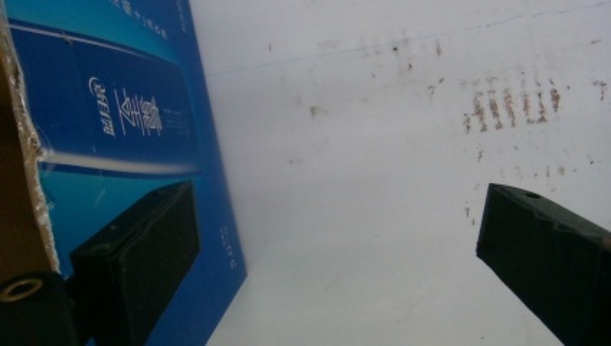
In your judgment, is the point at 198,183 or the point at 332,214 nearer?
the point at 198,183

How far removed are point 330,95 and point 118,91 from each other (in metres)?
0.150

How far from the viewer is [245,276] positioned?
0.256 meters

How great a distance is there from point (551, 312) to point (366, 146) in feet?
0.591

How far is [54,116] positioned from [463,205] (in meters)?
0.255

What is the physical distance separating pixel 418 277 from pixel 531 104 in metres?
0.159

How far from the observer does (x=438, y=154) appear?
0.793 ft

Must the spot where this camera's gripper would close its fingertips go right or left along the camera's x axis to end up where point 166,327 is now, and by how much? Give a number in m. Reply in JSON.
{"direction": "left", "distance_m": 0.064}

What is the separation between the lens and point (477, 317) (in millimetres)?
256

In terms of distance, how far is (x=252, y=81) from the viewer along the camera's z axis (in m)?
0.242

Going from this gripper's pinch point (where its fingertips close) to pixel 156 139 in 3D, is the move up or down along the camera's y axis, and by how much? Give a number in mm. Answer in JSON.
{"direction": "up", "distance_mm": 24}

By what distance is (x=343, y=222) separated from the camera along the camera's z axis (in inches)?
9.91

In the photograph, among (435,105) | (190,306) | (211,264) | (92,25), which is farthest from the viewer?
(435,105)

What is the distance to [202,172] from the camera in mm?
203

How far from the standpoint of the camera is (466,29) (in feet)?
0.756

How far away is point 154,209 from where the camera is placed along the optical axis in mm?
77

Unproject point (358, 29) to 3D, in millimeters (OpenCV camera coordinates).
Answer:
(39, -108, 234)

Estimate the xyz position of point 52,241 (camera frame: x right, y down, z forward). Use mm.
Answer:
(-72, 19, 88)

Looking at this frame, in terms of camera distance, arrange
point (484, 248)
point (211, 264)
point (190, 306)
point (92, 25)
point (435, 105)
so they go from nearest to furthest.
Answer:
point (484, 248)
point (92, 25)
point (190, 306)
point (211, 264)
point (435, 105)

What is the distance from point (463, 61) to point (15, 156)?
300 millimetres

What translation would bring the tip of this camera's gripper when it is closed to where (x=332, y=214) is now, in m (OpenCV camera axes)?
(0.012, 0.025, 0.138)

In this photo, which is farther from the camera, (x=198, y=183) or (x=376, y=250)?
(x=376, y=250)

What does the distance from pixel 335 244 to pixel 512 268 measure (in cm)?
17.6

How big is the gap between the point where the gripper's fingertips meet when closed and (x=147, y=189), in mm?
83

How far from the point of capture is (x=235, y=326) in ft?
0.879

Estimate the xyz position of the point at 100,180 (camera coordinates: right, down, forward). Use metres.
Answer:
(-0.073, 0.003, 0.110)

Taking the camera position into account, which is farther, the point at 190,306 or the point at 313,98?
the point at 313,98
